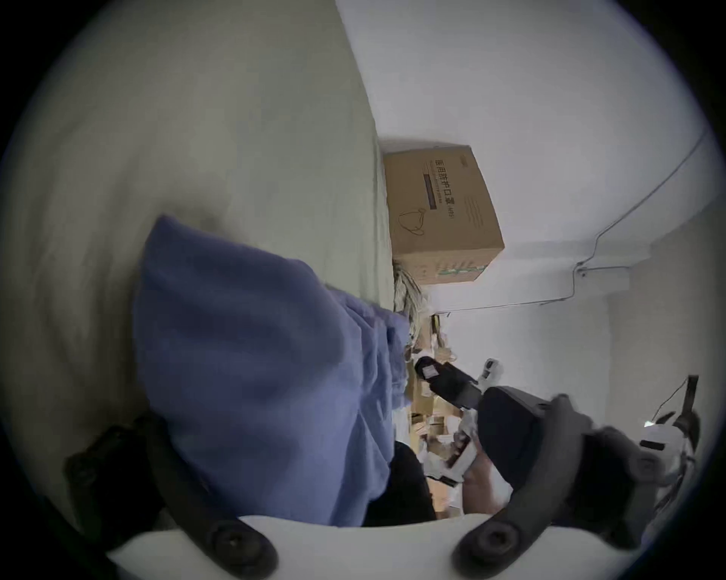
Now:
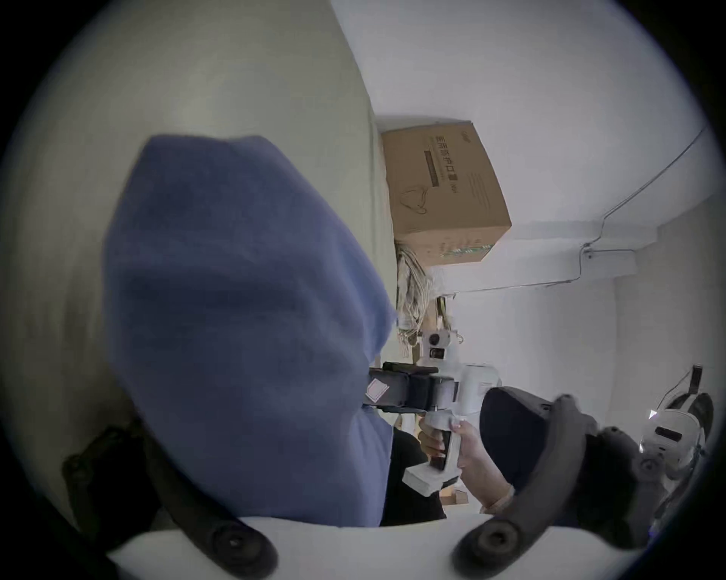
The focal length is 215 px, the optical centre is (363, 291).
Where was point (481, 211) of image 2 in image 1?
[476, 234]
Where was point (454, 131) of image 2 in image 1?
[453, 156]
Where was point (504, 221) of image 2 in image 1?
[497, 243]
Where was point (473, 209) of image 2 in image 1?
[467, 232]
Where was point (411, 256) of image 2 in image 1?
[408, 275]
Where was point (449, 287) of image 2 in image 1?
[443, 305]
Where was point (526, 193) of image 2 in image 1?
[520, 214]
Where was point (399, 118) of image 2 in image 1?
[401, 141]
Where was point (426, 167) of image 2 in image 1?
[424, 190]
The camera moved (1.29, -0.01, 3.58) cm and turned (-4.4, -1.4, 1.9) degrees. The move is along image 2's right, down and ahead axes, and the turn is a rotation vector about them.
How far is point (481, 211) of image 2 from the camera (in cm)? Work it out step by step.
Same point in image 1: (476, 234)
Lens distortion: too large to triangulate
Depth ~ 73.7 cm
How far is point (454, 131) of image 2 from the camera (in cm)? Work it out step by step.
Same point in image 1: (453, 156)
Lens distortion: too large to triangulate
Depth ~ 80.8 cm
